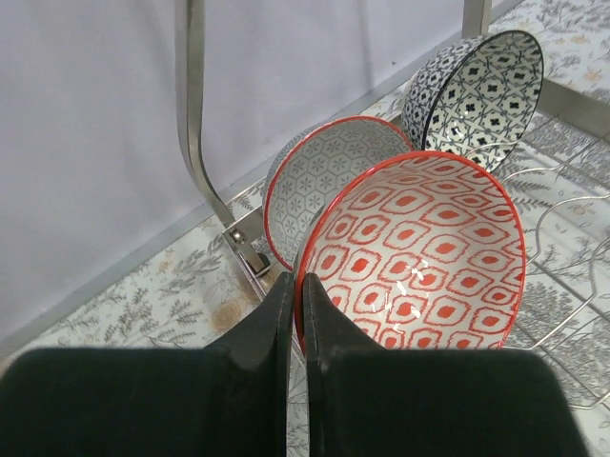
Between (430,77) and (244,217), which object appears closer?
(430,77)

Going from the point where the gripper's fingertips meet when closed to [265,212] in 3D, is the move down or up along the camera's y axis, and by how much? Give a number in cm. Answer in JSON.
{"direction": "up", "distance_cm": 3.1}

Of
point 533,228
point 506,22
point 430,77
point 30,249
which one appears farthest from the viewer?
point 506,22

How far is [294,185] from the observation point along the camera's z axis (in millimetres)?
224

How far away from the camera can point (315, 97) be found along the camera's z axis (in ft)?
1.421

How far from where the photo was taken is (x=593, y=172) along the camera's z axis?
0.320 meters

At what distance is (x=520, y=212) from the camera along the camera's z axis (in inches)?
12.42

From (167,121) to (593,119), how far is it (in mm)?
355

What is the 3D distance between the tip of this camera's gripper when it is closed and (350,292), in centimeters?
3.2

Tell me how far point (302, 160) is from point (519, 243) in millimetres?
122

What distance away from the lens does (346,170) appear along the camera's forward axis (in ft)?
0.795

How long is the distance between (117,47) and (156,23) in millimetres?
36

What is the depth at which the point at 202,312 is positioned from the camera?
33.4 centimetres

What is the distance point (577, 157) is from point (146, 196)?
0.416 metres

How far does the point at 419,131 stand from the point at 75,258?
347mm

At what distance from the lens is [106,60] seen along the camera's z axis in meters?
0.288

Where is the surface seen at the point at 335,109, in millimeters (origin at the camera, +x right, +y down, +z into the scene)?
(36, -155, 461)

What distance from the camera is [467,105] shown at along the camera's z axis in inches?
12.22

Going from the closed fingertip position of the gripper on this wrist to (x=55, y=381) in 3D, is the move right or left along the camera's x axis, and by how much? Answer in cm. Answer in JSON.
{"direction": "left", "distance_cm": 1.9}

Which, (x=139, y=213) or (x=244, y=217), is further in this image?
(x=139, y=213)

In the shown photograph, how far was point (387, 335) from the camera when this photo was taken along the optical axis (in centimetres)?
17.3

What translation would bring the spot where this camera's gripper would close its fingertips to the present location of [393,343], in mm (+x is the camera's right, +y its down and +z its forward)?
(44, 33, 24)

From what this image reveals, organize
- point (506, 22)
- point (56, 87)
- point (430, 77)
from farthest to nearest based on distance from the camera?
1. point (506, 22)
2. point (56, 87)
3. point (430, 77)

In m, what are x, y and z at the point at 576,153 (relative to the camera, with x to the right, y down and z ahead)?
(0.243, -0.072, 0.330)

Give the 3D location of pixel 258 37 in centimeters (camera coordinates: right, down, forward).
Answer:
(-4.6, -18.7, 35.0)

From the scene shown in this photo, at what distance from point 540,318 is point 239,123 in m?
0.326

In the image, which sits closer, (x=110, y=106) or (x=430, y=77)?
(x=430, y=77)
